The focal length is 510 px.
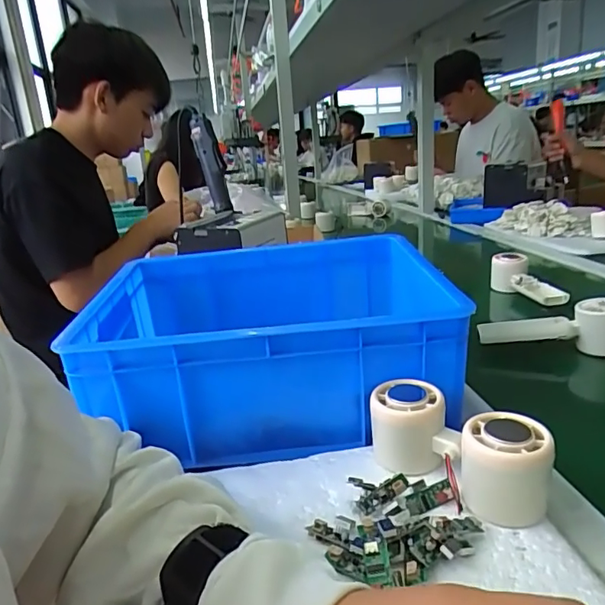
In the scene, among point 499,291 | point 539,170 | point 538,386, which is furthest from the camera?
point 539,170

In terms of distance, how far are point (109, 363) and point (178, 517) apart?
162mm

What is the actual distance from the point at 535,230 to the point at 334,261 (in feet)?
2.376

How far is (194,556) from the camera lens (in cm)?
24.5

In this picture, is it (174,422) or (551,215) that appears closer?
(174,422)

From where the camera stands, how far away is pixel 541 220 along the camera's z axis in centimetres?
114.3

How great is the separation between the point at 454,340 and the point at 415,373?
42 mm

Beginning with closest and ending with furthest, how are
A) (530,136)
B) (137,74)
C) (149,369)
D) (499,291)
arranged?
(149,369)
(499,291)
(137,74)
(530,136)

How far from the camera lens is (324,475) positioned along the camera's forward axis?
0.391 m

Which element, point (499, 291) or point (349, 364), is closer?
point (349, 364)

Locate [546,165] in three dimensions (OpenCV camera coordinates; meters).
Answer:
(0.651, -0.366, 1.351)

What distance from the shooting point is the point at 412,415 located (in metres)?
0.373

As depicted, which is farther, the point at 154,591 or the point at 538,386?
the point at 538,386

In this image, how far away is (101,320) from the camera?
474mm

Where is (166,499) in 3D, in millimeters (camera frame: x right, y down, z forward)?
(-78, 113, 290)

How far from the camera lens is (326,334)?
39.6cm

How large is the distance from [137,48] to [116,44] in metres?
0.074

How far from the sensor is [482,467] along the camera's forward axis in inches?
12.88

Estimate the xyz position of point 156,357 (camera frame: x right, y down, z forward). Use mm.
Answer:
(-114, 43, 395)

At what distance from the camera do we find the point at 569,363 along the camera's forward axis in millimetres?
594

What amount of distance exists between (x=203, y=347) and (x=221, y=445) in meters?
0.099

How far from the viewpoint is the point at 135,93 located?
1.013 meters

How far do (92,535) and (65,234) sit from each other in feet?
2.587
